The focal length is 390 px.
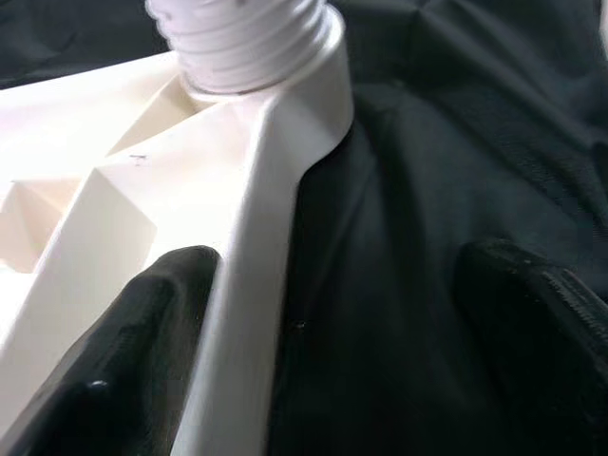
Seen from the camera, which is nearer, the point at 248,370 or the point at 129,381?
the point at 129,381

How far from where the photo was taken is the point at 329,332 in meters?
0.099

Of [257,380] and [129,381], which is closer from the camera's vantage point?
[129,381]

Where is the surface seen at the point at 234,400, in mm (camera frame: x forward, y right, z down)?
(78, -15, 35)

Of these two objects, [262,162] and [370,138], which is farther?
[370,138]

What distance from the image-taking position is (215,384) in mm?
73

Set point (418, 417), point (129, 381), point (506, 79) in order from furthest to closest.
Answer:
point (506, 79) > point (418, 417) > point (129, 381)

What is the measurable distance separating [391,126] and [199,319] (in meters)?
0.093

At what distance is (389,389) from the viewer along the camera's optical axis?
0.087 metres

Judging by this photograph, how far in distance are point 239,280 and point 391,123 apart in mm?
83

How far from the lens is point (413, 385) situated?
3.39 inches

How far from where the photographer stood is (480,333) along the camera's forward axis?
0.293ft

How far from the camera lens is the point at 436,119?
0.432ft

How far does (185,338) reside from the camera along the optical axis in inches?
2.87

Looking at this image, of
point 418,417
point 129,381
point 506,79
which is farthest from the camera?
point 506,79

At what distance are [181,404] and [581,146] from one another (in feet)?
0.390

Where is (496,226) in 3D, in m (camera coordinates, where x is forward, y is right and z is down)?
(0.104, 0.051, 0.000)

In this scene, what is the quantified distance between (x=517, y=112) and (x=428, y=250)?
0.056 metres

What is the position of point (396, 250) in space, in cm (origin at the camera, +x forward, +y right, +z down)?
(10.7, 2.5, 0.7)

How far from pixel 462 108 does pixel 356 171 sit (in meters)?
0.042

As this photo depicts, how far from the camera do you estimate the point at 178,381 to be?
2.72 inches

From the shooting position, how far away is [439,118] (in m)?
0.132

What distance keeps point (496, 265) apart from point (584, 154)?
52mm
